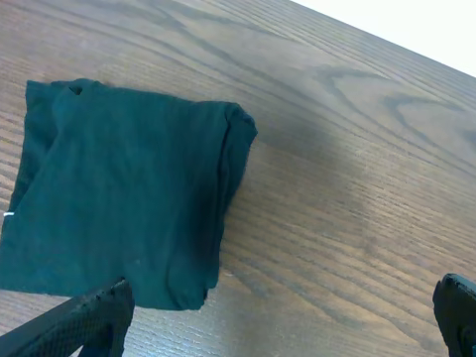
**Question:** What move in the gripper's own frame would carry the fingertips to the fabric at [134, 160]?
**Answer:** 0.126 m left, then 0.031 m down, then 0.176 m forward

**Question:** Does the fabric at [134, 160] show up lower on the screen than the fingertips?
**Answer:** No

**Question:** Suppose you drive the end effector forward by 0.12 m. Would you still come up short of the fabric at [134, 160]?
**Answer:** Yes

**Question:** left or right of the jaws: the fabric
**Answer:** Left

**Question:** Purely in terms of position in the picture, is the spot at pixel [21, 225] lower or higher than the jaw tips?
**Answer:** Higher

